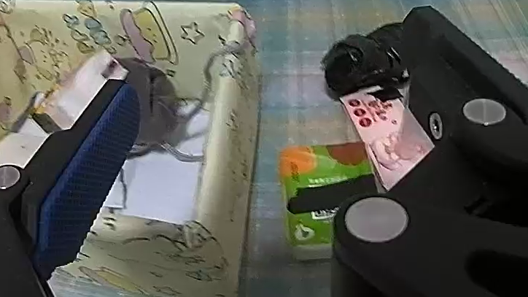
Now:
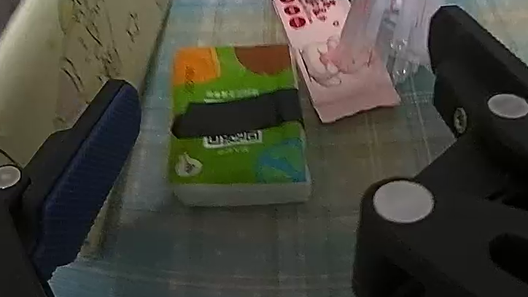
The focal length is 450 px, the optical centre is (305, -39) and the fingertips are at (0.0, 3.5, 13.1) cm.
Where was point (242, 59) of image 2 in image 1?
[333, 154]
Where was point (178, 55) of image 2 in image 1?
[281, 152]
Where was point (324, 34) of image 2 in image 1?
[387, 131]
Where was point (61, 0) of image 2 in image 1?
[230, 133]
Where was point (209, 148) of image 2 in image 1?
[317, 219]
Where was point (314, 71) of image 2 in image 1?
[382, 159]
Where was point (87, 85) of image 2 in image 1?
[238, 185]
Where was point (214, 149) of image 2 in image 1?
[320, 220]
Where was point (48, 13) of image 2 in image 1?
[226, 146]
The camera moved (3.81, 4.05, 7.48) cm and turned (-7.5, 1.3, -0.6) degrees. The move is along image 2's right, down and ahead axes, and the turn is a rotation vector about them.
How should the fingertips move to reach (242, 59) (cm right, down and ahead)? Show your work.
Match in image 1: (333, 154)
Lens distortion: significant, but it mostly cancels in the depth
Without the rotation = (333, 154) rotated by (7.5, -1.3, 0.6) degrees = (320, 88)
Parallax in x = 320 - 242 = 78 px
Pixels from centre = 320 - 305 = 15 px
Depth = (focal length * move right - pixels from centre * move ahead) / parallax = (450 * 3.81 - 15 * 7.48) / 78 = (1714.5 - 112.2) / 78 = 1602.3 / 78 = 20.5 cm
Right of the camera = (x - centre x) * depth / focal length = (242 - 305) * 20.5 / 450 = -2.9 cm
Down from the camera = (y - centre y) * depth / focal length = (59 - (-39)) * 20.5 / 450 = 4.5 cm
Offset = (right, down, depth) - fingertips = (-2.9, 4.5, 20.5) - (0.0, 3.5, 13.1) = (-2.9, 1.0, 7.4) cm
Between the fingers? no
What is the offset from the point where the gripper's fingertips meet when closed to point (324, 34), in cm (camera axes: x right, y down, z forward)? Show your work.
Match in image 1: (387, 131)
Lens distortion: too large to triangulate
Depth ≈ 22.7 cm
Right of the camera = (x - centre x) * depth / focal length = (324 - 305) * 22.7 / 450 = 1.0 cm
Down from the camera = (y - centre y) * depth / focal length = (34 - (-39)) * 22.7 / 450 = 3.7 cm
Offset = (right, down, depth) - fingertips = (1.0, 3.7, 22.7) - (0.0, 3.5, 13.1) = (1.0, 0.2, 9.6) cm
Between the fingers? no
